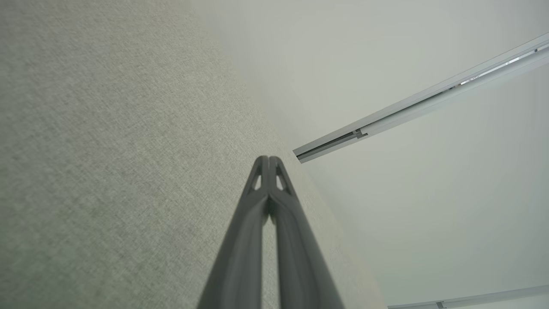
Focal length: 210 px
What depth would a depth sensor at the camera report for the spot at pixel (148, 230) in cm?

14.1 centimetres.

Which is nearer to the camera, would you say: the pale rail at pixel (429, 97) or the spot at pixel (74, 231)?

The spot at pixel (74, 231).

